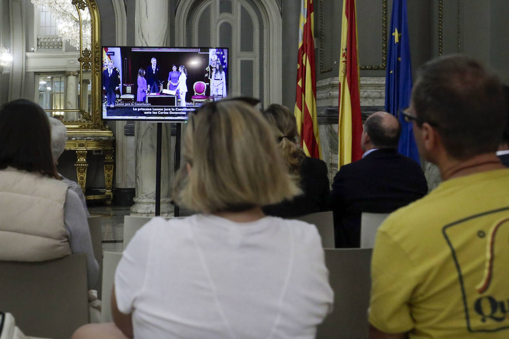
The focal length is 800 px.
Measured from the camera, the woman with gray hair at pixel (59,150) is 3.75 metres away.
